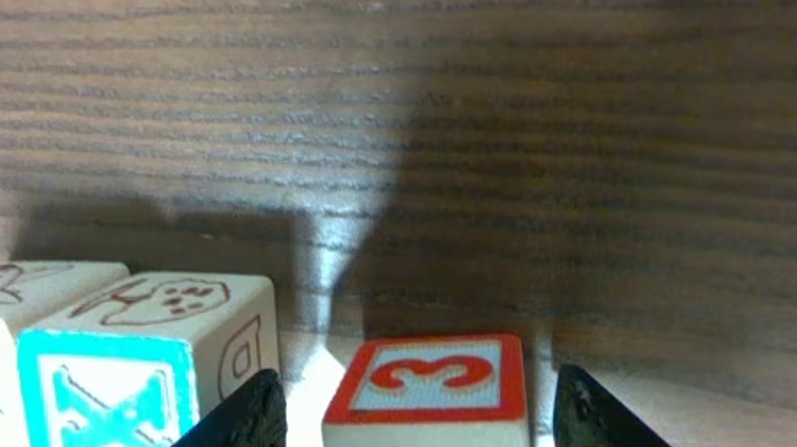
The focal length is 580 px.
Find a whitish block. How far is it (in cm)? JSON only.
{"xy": [425, 416], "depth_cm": 8.1}
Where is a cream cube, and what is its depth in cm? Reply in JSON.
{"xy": [142, 354], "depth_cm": 8.4}
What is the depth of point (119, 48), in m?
0.108
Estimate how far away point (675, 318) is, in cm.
10.0
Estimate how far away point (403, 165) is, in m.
0.103
